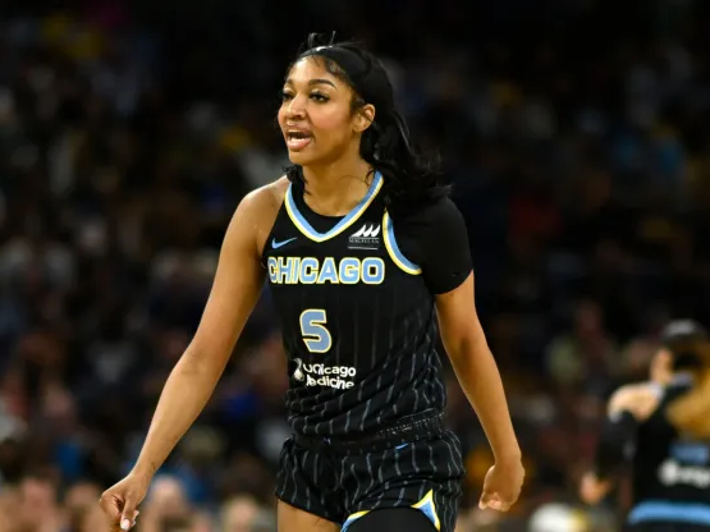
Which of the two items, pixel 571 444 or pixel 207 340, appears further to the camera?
pixel 571 444

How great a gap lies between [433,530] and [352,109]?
1.22 meters

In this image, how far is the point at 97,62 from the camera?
2639cm

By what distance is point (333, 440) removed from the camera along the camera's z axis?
8.79m

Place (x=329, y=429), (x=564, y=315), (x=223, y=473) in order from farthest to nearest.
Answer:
1. (x=564, y=315)
2. (x=223, y=473)
3. (x=329, y=429)

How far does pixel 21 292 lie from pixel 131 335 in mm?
876

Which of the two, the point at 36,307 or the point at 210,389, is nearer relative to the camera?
the point at 210,389

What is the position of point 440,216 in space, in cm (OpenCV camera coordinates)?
(24, -14, 881)

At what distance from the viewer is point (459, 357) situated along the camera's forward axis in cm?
902

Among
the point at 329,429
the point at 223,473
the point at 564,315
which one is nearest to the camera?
the point at 329,429

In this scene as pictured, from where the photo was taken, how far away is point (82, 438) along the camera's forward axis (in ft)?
62.7

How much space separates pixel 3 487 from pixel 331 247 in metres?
8.69

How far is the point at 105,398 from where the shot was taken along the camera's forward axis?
20005 mm

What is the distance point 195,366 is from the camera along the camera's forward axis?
29.9 ft

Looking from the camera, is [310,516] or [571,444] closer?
[310,516]

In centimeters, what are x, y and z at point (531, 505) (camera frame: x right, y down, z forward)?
(104, 142, 1859)

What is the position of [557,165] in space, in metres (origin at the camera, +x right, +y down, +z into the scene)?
(1.69, -0.84, 26.36)

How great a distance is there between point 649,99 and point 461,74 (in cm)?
187

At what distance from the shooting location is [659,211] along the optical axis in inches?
1001

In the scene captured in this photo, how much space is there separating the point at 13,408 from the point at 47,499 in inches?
109

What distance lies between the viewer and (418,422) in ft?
28.9

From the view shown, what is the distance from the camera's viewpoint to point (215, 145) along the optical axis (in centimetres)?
2488

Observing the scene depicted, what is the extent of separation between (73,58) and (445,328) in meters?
17.5
